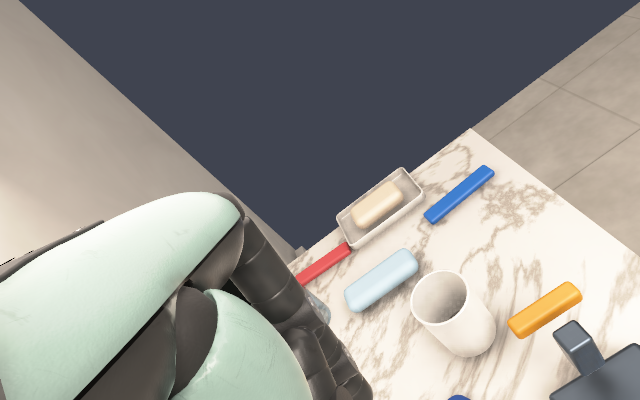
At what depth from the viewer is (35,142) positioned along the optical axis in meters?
1.074

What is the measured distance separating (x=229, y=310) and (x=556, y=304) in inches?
17.12

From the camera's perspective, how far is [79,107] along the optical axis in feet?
4.496

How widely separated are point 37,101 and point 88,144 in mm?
161

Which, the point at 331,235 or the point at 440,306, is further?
the point at 331,235

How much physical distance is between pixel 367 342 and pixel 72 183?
83.0 cm

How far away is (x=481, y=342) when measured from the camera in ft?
1.777

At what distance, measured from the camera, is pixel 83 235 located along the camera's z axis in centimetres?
9.0

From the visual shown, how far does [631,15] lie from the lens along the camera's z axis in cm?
204.8

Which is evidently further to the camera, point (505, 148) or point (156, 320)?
point (505, 148)

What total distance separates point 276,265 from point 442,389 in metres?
0.492

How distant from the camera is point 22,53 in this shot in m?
1.292

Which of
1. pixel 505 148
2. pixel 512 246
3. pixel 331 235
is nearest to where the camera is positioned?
pixel 512 246

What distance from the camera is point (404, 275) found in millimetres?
682

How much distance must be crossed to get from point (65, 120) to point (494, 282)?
46.73 inches

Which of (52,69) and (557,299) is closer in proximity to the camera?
(557,299)

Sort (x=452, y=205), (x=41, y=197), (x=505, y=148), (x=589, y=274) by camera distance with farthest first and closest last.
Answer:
(x=505, y=148) → (x=41, y=197) → (x=452, y=205) → (x=589, y=274)

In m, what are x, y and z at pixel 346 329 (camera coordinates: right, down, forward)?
(0.041, 0.202, 0.707)

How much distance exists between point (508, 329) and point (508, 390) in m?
0.074

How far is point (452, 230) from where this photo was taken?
2.313ft

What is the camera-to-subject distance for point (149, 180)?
1.449 meters

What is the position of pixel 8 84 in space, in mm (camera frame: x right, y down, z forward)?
(-781, -290, 1135)

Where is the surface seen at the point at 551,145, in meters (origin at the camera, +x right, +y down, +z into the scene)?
(0.950, -0.224, 1.856)
